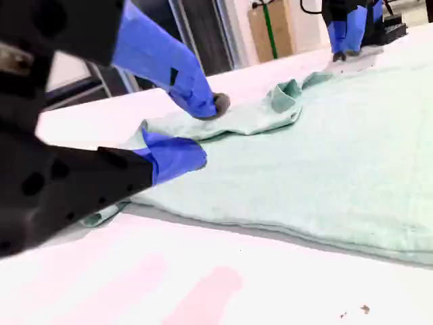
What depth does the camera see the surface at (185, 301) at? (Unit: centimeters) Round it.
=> approximately 12 cm
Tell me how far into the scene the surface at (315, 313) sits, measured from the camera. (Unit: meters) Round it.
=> approximately 0.10 m
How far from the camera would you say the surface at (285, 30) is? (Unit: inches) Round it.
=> approximately 74 in
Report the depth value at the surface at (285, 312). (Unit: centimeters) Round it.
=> approximately 10 cm
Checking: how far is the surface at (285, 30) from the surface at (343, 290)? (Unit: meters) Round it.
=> approximately 2.03 m
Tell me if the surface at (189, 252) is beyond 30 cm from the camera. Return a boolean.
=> false
